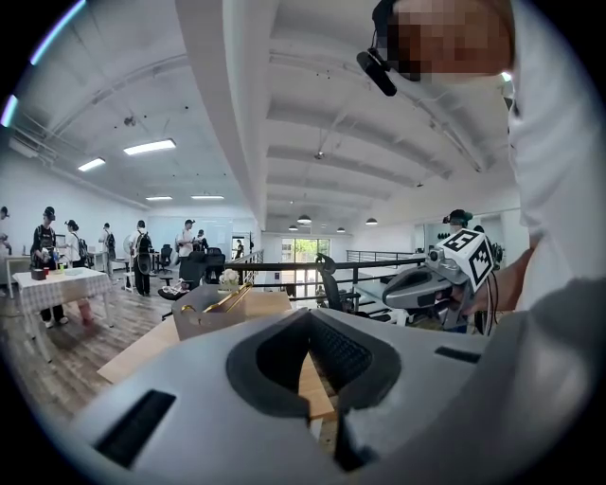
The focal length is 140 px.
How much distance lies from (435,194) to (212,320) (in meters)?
6.666

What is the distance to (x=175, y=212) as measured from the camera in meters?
4.654

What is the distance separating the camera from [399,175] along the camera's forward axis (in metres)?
4.361

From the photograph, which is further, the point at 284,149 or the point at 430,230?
the point at 430,230

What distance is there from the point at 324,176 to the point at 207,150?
12.111ft

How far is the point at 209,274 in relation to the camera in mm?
2588

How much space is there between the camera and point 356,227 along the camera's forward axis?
248.89 inches

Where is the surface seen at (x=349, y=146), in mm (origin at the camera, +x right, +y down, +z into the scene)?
(1161, -2425, 3189)

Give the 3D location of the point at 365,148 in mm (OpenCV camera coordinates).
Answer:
(1604, -2422, 3189)

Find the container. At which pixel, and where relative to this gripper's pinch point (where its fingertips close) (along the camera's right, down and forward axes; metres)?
[201,314], offset (-0.352, 0.195, 0.275)

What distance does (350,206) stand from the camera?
235.20 inches

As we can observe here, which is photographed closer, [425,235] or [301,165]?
[301,165]

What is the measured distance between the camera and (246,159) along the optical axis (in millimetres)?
1464

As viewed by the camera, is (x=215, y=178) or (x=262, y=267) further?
(x=215, y=178)

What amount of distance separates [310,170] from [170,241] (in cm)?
599.8

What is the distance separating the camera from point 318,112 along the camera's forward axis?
83.41 inches

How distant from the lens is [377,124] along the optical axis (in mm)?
2264

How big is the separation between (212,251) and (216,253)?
94 mm
